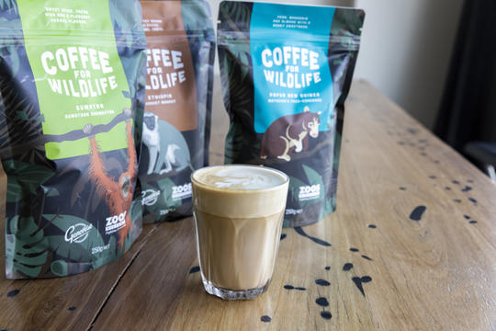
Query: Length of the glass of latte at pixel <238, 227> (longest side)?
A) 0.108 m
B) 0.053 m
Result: A
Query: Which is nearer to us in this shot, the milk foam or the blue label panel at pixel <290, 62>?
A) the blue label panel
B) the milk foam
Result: B
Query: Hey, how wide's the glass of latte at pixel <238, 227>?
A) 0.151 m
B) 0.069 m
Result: B
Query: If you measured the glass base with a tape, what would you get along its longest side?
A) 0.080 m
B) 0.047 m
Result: B
